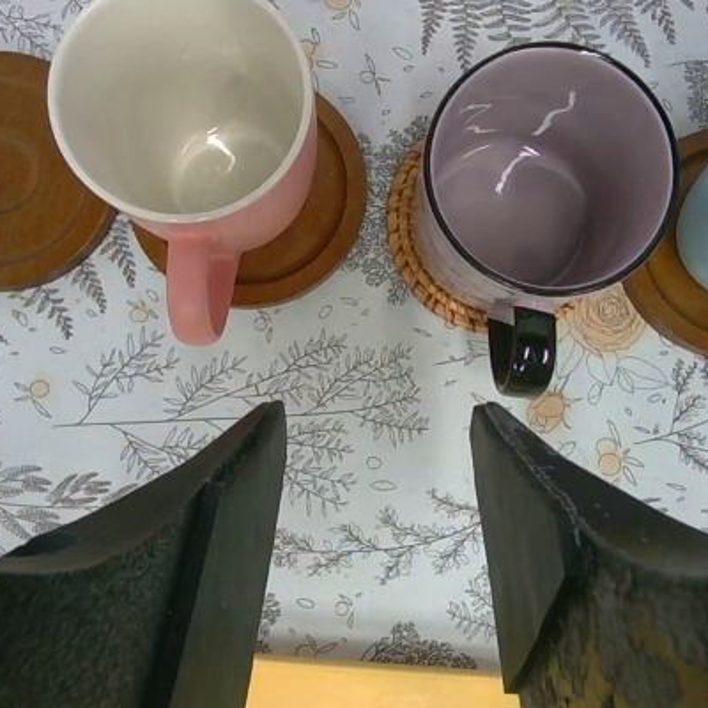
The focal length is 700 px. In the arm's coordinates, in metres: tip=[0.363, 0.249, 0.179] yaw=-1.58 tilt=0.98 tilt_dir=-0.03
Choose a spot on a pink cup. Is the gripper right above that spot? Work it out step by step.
Pink cup: at (181, 78)
Where the gripper would land: (372, 412)
Gap right in the image ≈ -0.074 m
Gap up in the image ≈ 0.127 m
Image right, in the arm's axes = (cos(yaw), sin(yaw)) = (cos(-1.58), sin(-1.58)) = (-0.009, -1.000)
Image up, in the arm's axes = (-sin(yaw), cos(yaw)) = (1.000, -0.009)
Move = gap right × image right + gap up × image up = -0.074 × (-0.009, -1.000) + 0.127 × (1.000, -0.009) = (0.128, 0.073) m
Target = tip + move = (0.363, 0.249) + (0.128, 0.073) = (0.491, 0.322) m
Distance to move = √(0.128² + 0.073²) = 0.147 m
Lined up (within 0.02 m)? 0.147 ≥ 0.02, so no
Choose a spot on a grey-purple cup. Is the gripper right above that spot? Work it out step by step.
Grey-purple cup: at (549, 161)
Where the gripper would land: (372, 412)
Gap right in the image ≈ 0.080 m
Gap up in the image ≈ 0.113 m
Image right, in the arm's axes = (cos(yaw), sin(yaw)) = (cos(-1.58), sin(-1.58)) = (-0.009, -1.000)
Image up, in the arm's axes = (-sin(yaw), cos(yaw)) = (1.000, -0.009)
Move = gap right × image right + gap up × image up = 0.080 × (-0.009, -1.000) + 0.113 × (1.000, -0.009) = (0.112, -0.081) m
Target = tip + move = (0.363, 0.249) + (0.112, -0.081) = (0.475, 0.168) m
Distance to move = √(0.112² + (-0.081)²) = 0.138 m
Lined up (within 0.02 m)? 0.138 ≥ 0.02, so no
